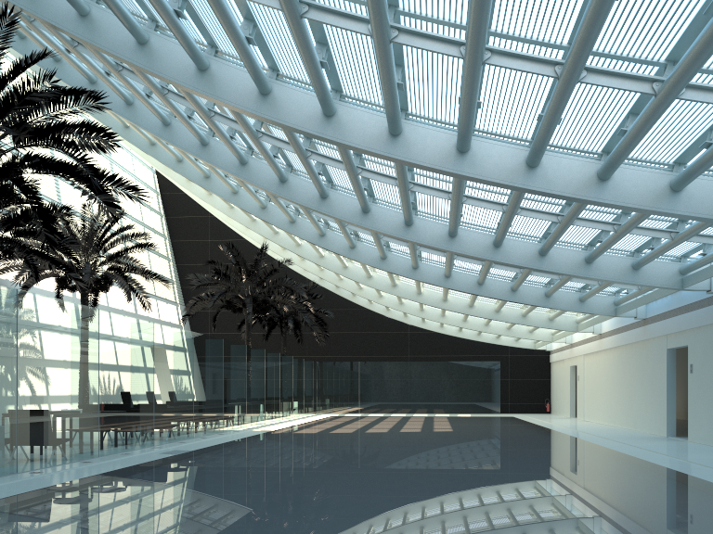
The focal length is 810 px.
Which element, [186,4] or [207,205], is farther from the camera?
[207,205]

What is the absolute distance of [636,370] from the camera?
23692 mm

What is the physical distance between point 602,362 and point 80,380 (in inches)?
796

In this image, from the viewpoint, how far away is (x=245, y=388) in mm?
25315

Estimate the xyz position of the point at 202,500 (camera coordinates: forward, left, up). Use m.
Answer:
(8.84, 1.73, -2.61)

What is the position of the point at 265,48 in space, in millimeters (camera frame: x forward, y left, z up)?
(11151, 1193, 2813)

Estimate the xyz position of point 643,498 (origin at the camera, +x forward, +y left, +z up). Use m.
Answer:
(8.96, -3.29, -2.63)

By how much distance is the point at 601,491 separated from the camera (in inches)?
376

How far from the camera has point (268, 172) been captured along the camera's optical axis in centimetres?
1792

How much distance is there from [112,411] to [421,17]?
31.4 feet

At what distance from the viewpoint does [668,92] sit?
800cm

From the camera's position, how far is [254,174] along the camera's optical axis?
18.0 metres

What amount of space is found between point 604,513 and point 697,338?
11579 mm

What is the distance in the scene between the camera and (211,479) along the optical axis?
10.9 meters

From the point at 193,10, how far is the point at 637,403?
17.8m

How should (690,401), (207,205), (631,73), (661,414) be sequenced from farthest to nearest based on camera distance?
(207,205)
(661,414)
(690,401)
(631,73)

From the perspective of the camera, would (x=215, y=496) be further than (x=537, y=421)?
No

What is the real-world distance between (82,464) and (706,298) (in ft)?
43.3

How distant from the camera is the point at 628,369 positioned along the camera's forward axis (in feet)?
81.1

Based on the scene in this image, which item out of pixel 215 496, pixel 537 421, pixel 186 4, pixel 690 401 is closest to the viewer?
pixel 215 496

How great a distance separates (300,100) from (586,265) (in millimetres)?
8000

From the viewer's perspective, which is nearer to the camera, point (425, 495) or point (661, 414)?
point (425, 495)

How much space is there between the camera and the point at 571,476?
11.3 metres
